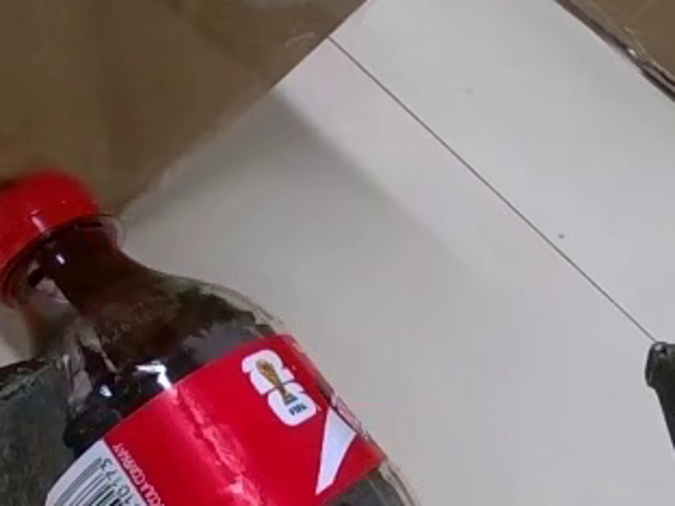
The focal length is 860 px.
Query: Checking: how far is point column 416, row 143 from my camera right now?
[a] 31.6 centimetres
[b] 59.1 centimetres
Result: a
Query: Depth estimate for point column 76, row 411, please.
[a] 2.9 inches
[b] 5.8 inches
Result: b
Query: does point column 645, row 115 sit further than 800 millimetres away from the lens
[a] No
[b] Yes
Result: a
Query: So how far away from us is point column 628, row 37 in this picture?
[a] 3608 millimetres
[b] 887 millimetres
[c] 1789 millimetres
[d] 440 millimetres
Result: d
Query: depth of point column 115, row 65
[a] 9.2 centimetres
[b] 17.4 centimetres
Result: b
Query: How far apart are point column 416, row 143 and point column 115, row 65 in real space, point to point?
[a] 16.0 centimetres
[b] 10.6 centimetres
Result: a
